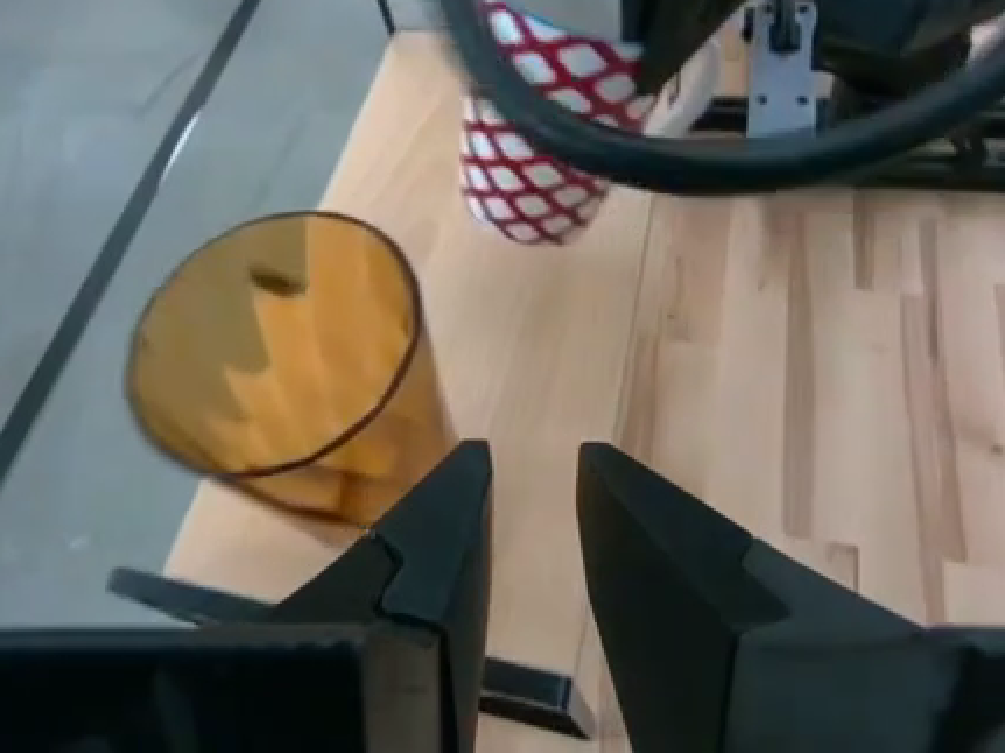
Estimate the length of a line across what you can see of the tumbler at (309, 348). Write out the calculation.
True span ≈ 8.8 cm
Edges: (245, 493), (365, 225)
Span in the image = sqrt((365 - 245)^2 + (493 - 225)^2) = 294 px
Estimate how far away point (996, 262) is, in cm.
51.7
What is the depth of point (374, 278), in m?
0.239
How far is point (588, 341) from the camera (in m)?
0.378
